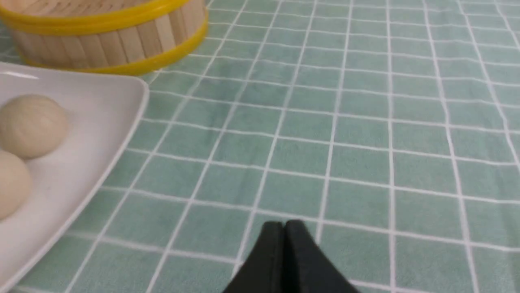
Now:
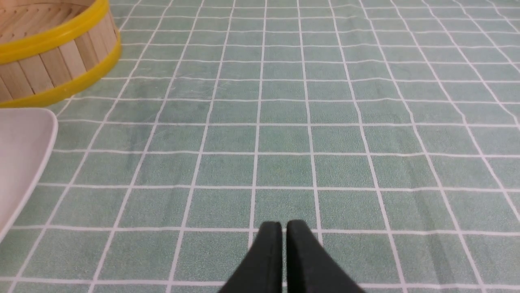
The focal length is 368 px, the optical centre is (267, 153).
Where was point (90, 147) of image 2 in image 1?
[174, 119]
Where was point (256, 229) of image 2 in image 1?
[325, 221]
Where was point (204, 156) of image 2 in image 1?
[279, 140]
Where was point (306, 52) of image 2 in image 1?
[393, 44]
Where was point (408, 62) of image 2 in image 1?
[507, 64]
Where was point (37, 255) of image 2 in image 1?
[121, 213]
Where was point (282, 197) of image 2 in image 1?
[356, 191]
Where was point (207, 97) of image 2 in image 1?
[287, 81]
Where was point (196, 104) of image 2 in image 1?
[275, 88]
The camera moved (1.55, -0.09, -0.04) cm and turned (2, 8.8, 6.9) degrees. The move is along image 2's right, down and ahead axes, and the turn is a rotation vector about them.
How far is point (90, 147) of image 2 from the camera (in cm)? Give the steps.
Match in image 1: (174, 119)
Lens distortion: small
Without the rotation = (174, 119) rotated by (-2, -8.8, -6.9) degrees = (108, 146)
Parallax in x = 108 - 90 = 18 px
Pixels from centre = 108 - 267 = -159 px
Depth = (focal length * move right - pixels from centre * move ahead) / parallax = (368 * 1.55 - (-159) * (-0.04)) / 18 = (570.4 - 6.36) / 18 = 564.04 / 18 = 31.3 cm
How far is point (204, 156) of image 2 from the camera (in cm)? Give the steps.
Match in image 1: (279, 140)
Lens distortion: small
Without the rotation = (279, 140) rotated by (-2, -8.8, -6.9) degrees = (222, 155)
Parallax in x = 222 - 204 = 18 px
Pixels from centre = 222 - 267 = -45 px
Depth = (focal length * move right - pixels from centre * move ahead) / parallax = (368 * 1.55 - (-45) * (-0.04)) / 18 = (570.4 - 1.8) / 18 = 568.6 / 18 = 31.6 cm
